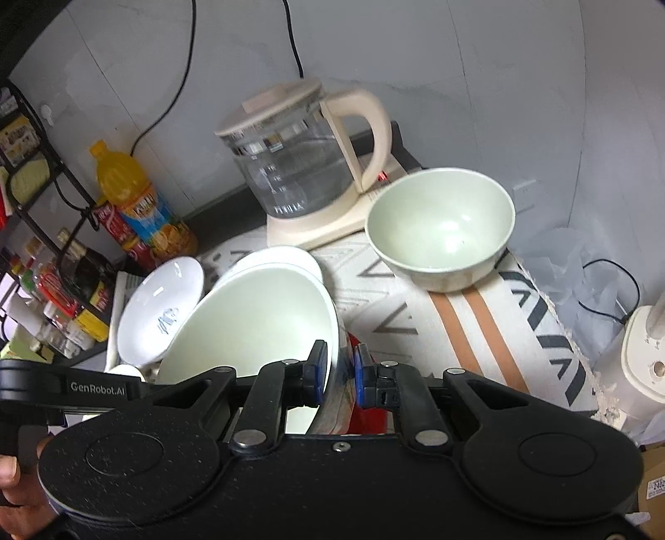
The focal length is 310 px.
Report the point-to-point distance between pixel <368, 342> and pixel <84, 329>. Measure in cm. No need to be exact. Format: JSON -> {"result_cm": 50}
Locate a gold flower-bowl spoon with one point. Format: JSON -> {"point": null}
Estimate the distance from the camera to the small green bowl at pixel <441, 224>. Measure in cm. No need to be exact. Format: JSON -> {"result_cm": 35}
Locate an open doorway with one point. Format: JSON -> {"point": null}
